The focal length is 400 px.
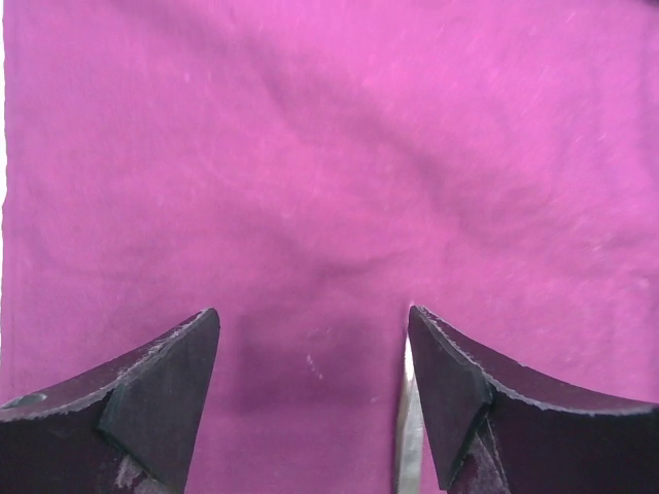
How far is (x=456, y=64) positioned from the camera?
19.5cm

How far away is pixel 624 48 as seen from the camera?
20.8cm

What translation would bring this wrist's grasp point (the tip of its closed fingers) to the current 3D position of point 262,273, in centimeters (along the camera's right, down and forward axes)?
(-2.5, -1.4, 3.2)

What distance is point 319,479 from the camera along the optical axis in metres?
0.180

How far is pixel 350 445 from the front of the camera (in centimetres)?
18.2

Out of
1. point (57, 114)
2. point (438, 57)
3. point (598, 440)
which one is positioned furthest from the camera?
point (438, 57)

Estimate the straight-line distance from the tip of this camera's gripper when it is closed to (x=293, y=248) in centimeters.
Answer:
4.4

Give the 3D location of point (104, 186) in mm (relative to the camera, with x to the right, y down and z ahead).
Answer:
(-100, -28, 172)

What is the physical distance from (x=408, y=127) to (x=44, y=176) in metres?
0.162

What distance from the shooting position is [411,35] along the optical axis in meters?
0.193

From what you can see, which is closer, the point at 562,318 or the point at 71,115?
the point at 71,115

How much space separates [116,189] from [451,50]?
169mm

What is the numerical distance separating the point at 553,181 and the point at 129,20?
0.700ft

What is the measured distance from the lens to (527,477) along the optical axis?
0.210 ft

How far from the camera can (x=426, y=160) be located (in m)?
0.191

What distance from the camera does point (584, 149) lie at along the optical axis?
202mm

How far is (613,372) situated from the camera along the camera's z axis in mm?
201

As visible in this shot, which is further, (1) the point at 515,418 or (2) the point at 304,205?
(2) the point at 304,205

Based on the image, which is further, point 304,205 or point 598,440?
point 304,205

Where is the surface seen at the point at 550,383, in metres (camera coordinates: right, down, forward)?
(0.043, 0.027, 0.080)

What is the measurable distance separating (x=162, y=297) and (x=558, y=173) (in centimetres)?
19.8

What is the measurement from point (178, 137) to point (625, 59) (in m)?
0.229

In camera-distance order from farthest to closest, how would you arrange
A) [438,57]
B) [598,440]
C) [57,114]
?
1. [438,57]
2. [57,114]
3. [598,440]

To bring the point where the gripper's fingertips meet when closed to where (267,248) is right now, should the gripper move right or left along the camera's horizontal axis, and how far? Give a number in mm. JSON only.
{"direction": "left", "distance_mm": 23}

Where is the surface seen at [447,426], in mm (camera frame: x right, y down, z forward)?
(29, 46, 104)

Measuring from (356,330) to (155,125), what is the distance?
12.9cm

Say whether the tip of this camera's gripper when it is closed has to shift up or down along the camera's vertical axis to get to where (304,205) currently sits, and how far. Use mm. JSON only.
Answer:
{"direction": "up", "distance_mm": 45}
